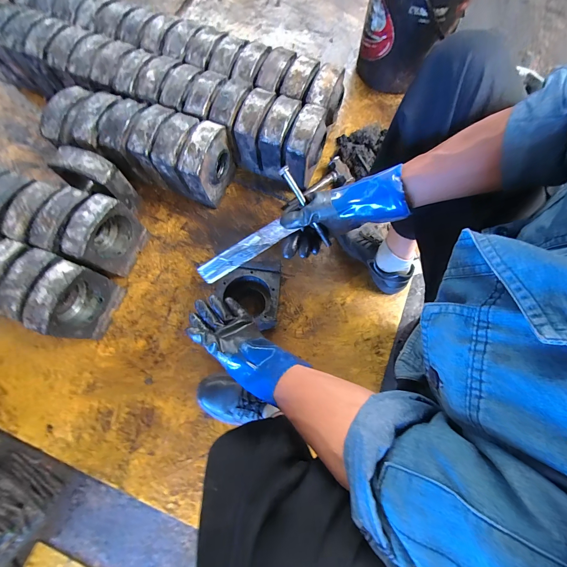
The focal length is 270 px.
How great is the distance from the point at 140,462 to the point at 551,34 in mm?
2136

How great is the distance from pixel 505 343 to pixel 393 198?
0.268 meters

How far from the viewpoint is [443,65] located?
0.379 m

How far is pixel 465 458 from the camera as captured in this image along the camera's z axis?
0.181 meters

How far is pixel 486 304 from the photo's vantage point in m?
0.206

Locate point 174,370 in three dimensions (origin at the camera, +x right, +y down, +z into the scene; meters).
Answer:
(-0.287, 0.229, 0.706)

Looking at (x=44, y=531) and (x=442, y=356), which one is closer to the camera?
(x=442, y=356)

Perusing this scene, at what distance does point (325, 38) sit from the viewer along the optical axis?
1.080 meters

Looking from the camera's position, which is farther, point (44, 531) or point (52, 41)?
point (52, 41)

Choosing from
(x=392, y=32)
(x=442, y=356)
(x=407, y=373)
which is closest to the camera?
(x=442, y=356)

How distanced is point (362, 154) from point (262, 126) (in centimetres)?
33.7

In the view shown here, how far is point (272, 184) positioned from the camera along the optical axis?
0.864 meters

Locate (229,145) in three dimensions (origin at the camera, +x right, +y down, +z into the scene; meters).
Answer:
(-0.158, -0.403, 0.782)

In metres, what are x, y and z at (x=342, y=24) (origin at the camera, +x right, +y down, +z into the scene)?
(0.245, -1.068, 1.103)

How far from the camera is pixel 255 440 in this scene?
1.427ft

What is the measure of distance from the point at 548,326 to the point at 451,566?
15.8 cm

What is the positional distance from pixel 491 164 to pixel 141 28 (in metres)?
1.056

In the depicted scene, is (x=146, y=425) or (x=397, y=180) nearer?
(x=397, y=180)

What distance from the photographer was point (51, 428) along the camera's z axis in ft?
2.148

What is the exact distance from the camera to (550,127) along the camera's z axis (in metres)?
0.288

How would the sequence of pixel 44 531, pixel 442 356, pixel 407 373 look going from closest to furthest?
1. pixel 442 356
2. pixel 407 373
3. pixel 44 531

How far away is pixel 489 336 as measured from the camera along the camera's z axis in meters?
0.197

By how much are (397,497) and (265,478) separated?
6.21 inches
